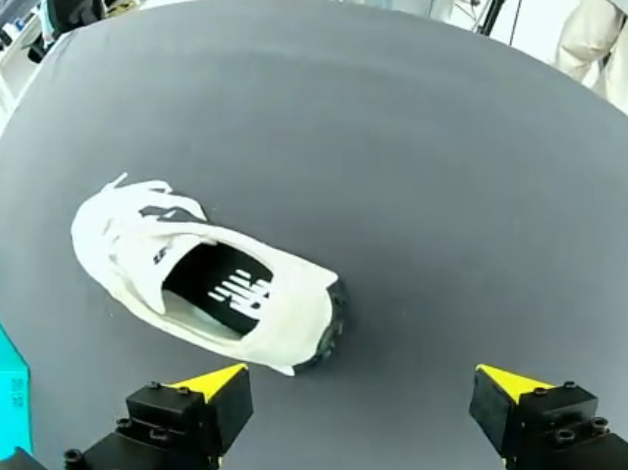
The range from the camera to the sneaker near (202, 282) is twenty-three centimetres.
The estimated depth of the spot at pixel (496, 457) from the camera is nineteen centimetres.
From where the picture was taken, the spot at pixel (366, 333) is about twenty-four centimetres away.
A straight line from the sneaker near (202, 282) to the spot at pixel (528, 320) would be twenty-eight centimetres long.
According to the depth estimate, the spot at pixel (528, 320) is twenty-two centimetres from the camera.
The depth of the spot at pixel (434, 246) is twenty-five centimetres.
